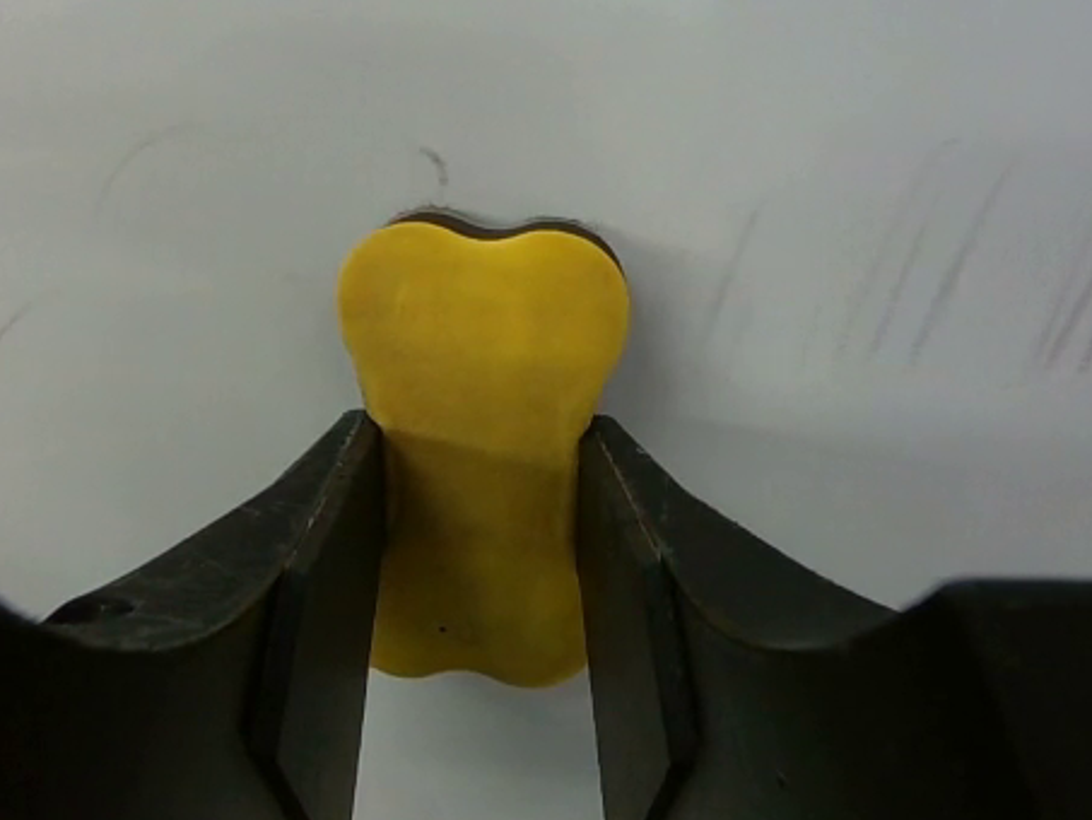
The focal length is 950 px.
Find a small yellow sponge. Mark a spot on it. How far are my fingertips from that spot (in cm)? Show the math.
Where the fingertips would meet: at (463, 422), depth ≈ 14.9 cm
Small yellow sponge: at (483, 336), depth ≈ 13.0 cm
Forward = object depth - fingertip depth = 13.0 - 14.9 = -1.9 cm
Right of the fingertips ≈ 0.3 cm
Down from the fingertips ≈ -1.4 cm
Straight-line distance = √(forward² + right² + down²) = √((-1.9)² + 0.3² + (-1.4)²) = 2.4 cm
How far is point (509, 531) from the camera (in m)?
0.135
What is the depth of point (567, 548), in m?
0.135
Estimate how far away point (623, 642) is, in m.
0.092
